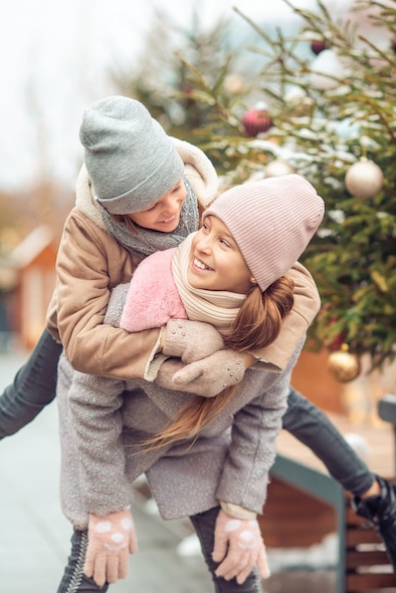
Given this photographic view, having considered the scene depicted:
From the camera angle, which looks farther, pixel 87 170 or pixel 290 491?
pixel 290 491

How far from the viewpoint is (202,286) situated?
1814 millimetres

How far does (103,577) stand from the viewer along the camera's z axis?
2.06 m

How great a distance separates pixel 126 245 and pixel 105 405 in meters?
0.36

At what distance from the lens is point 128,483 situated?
208cm

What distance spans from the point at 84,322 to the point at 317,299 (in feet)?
1.68

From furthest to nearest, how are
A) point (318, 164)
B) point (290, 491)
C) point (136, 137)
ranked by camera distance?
point (290, 491)
point (318, 164)
point (136, 137)

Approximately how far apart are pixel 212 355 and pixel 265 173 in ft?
4.28

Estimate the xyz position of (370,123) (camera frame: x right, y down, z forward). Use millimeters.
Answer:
(582, -584, 3045)

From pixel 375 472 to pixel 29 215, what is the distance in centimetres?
2051

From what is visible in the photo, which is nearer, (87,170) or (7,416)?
(87,170)

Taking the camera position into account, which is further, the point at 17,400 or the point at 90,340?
the point at 17,400

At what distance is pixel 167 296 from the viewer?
1847 millimetres

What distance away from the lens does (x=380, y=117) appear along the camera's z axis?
2.71 meters

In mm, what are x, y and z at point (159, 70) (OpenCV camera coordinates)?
(-241, -1409, 5619)

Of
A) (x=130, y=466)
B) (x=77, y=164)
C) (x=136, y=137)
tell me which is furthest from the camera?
(x=77, y=164)

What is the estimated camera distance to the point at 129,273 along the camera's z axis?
2.00 m

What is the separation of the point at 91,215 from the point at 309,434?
3.08 ft

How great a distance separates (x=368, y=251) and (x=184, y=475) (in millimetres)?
1225

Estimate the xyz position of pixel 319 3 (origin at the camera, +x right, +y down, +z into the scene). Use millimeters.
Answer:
(404, -979, 3008)

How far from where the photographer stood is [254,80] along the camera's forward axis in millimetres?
3898

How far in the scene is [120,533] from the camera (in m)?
2.04

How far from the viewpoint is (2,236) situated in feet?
63.4
